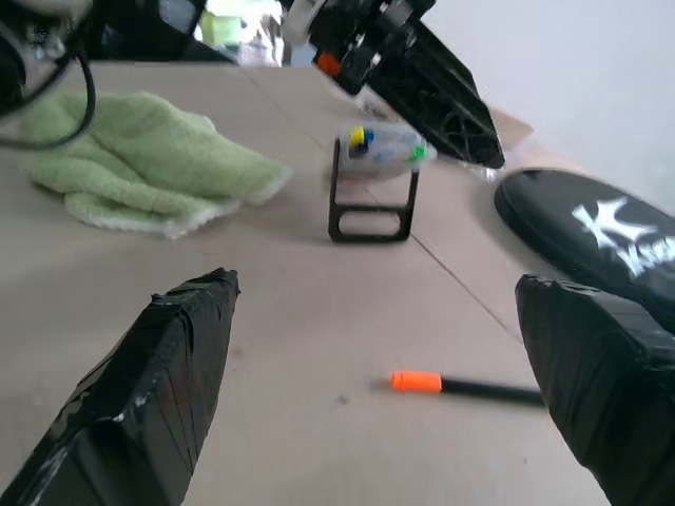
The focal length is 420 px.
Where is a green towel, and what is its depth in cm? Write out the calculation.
Location: (153, 169)
Edge pixels: (120, 229), (192, 114)
Apparent size = √((192 - 120)² + (229 - 114)²) = 136 px
Physical size ≈ 11.6 cm
Depth = focal length × physical size / apparent size = 420 × 11.6 / 136 = 35.8 cm
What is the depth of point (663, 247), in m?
0.394
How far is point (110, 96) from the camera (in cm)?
35.4
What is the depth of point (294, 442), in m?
0.220
